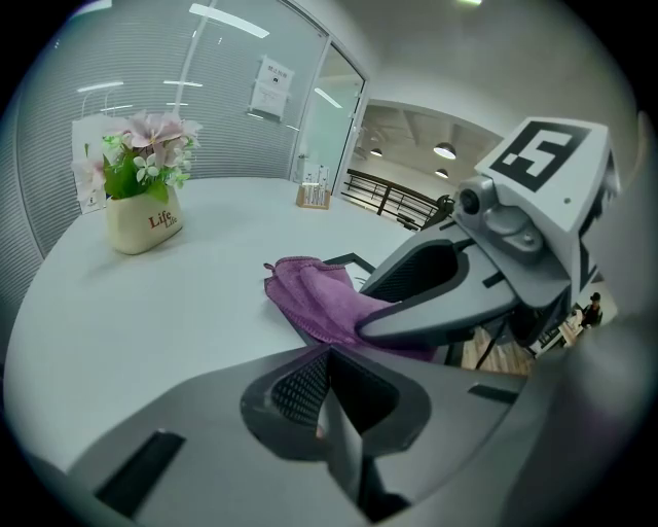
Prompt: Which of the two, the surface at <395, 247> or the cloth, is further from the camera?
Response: Probably the surface at <395, 247>.

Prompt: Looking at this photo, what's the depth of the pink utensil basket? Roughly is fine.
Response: This image doesn't seem to have a pink utensil basket in it.

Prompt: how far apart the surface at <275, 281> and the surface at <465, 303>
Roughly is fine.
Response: Around 13 centimetres.

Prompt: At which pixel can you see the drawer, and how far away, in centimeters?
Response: No drawer in view, so I can't say.

